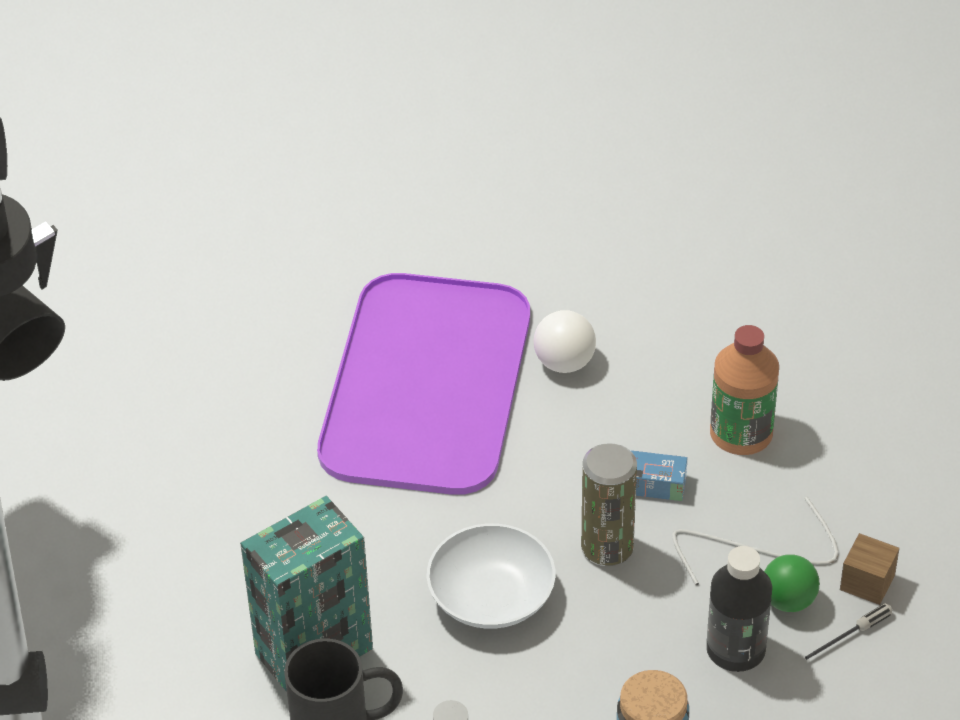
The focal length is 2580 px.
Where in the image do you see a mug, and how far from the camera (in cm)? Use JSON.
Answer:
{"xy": [333, 683], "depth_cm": 243.7}

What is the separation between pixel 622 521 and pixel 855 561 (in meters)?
0.232

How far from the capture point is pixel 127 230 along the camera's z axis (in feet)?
9.610

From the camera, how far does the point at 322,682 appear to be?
2.435 m

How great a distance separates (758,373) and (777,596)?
0.238 meters

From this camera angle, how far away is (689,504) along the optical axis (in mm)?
2636

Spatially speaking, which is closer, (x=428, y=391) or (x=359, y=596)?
(x=359, y=596)

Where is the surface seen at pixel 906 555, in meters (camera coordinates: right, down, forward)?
(0.428, 0.196, 2.586)

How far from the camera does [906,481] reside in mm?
2652

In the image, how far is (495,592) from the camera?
255.8 centimetres

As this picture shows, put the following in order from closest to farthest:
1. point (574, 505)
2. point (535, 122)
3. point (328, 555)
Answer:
point (328, 555)
point (574, 505)
point (535, 122)

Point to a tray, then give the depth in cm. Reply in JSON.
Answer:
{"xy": [425, 384], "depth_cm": 275.3}

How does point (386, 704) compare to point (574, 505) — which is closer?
point (386, 704)

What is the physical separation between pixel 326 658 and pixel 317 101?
891mm

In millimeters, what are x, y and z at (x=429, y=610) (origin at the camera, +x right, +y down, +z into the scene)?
(-50, 248, 2549)

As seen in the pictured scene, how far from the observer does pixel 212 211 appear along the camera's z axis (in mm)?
2948

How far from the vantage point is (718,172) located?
2978mm

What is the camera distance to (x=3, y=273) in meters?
2.336

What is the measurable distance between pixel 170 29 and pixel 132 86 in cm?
11.3
